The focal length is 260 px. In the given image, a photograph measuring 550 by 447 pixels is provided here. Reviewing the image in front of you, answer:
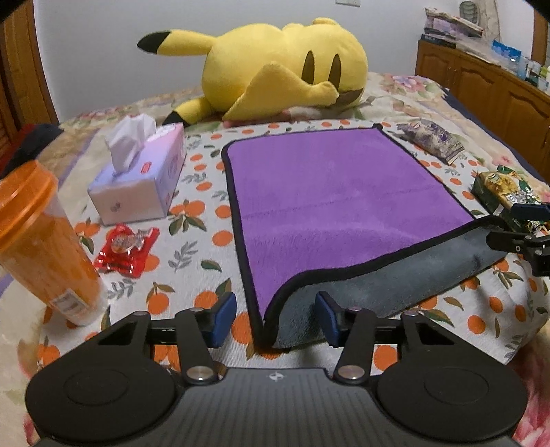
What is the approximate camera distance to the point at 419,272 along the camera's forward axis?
0.654 feet

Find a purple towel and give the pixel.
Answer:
(337, 192)

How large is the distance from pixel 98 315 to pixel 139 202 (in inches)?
5.13

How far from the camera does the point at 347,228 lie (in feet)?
0.813

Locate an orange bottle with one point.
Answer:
(42, 241)

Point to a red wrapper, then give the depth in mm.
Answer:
[127, 247], 226 mm

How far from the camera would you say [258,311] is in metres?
0.190

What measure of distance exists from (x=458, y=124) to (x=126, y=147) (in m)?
0.827

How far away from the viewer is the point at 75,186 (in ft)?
1.169

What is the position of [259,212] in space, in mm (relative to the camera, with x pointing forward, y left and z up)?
(270, 19, 27)

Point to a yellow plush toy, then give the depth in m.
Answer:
(285,68), 0.385 m

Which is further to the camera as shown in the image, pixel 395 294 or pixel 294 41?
pixel 294 41

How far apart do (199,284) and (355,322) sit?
0.157m

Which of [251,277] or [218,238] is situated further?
[218,238]

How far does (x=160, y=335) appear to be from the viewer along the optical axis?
8.8 centimetres

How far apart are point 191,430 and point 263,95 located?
491 millimetres

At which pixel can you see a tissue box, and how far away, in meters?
[140, 179], 0.236 meters

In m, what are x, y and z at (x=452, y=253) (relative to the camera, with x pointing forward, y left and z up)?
(0.213, -0.175, -0.015)

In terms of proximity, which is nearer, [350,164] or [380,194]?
[380,194]

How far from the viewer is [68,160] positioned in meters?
0.408

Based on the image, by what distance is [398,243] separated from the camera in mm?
231

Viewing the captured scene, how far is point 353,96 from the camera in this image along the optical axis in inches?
20.14
